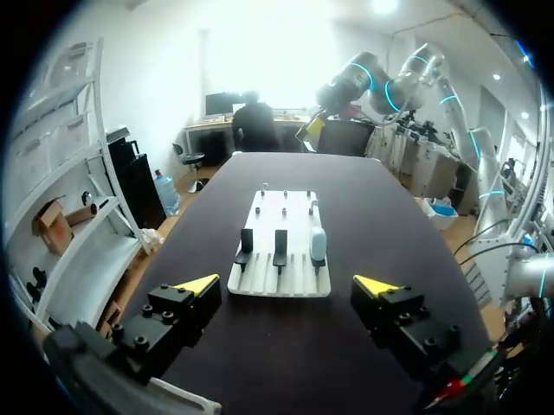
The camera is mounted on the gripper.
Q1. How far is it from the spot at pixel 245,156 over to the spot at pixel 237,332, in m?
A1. 0.71 metres

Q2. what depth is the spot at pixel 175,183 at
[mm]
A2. 2146 millimetres

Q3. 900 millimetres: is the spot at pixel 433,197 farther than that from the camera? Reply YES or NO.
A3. YES

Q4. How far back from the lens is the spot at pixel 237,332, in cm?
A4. 20 centimetres

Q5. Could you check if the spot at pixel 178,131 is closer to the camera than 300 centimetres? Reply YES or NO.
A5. YES

